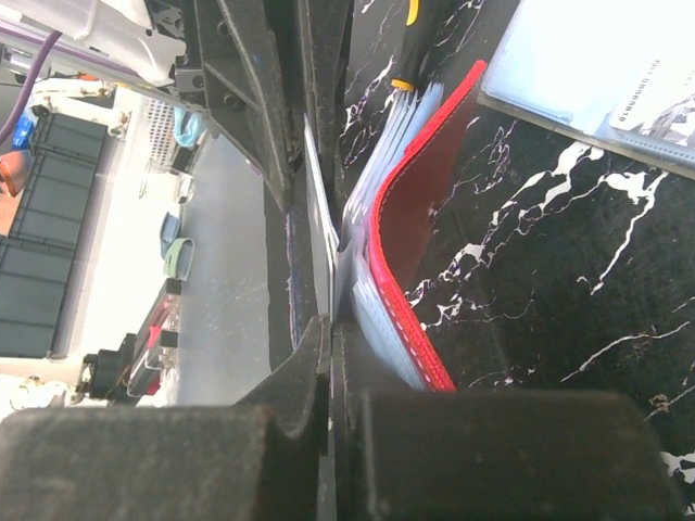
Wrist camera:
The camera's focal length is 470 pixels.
(1) From the viewpoint of this shot, is pixel <38, 392> under 10 inches away? Return JSON.
Solution: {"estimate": false}
(2) So how far away from us is pixel <119, 154> in this picture in inches? Return JSON.
Solution: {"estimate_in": 107.9}
(3) Less than 9 inches between the lens and pixel <408, 326>? Return JSON.
Solution: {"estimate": true}
(4) How far does pixel <527, 303> lie from the point of view of this shot in inches? Return JSON.
Solution: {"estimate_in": 8.8}
(5) Say how far pixel <249, 167> is from pixel <591, 288>. In inches, please. Return JSON.
Solution: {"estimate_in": 21.5}
(6) Can you measure pixel <119, 154> to pixel <527, 303> in inches? Return JSON.
Solution: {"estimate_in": 116.6}
